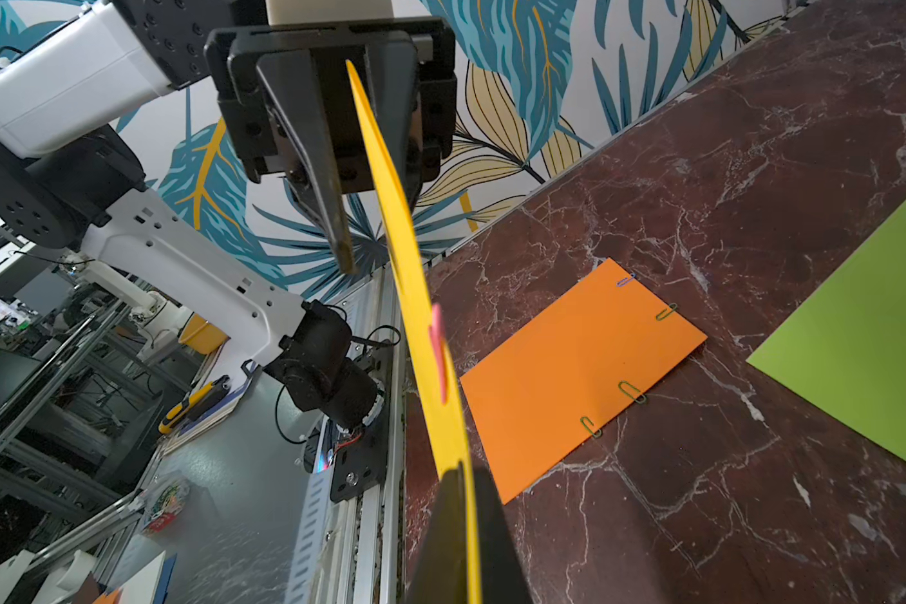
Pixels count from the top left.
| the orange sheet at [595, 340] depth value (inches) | 16.3 |
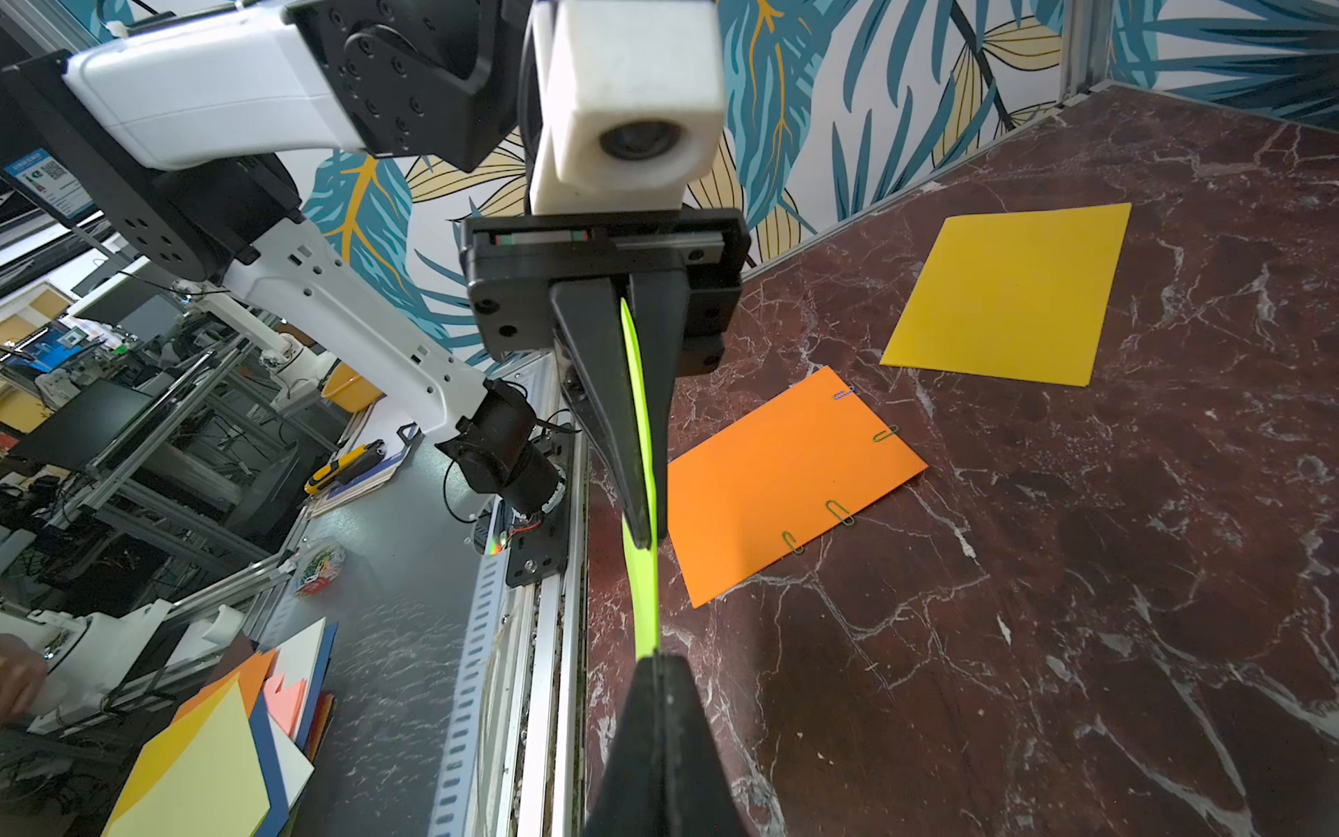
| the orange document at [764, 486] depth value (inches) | 16.6 |
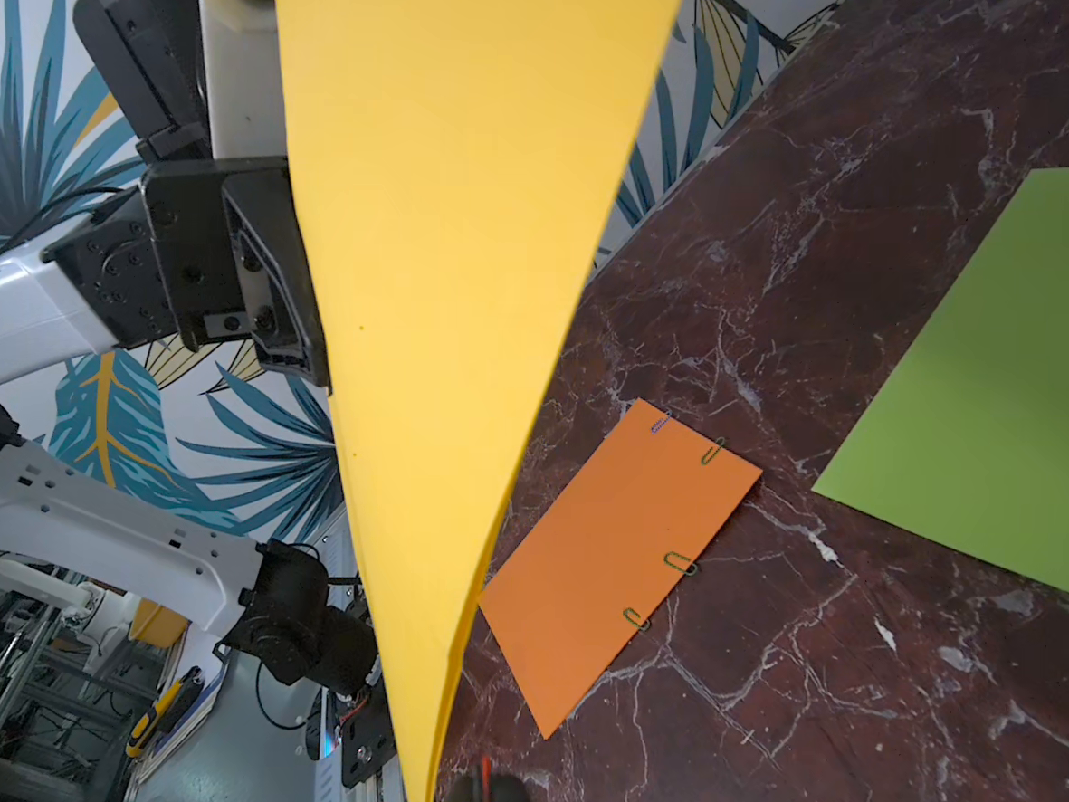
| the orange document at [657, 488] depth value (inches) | 17.1 |
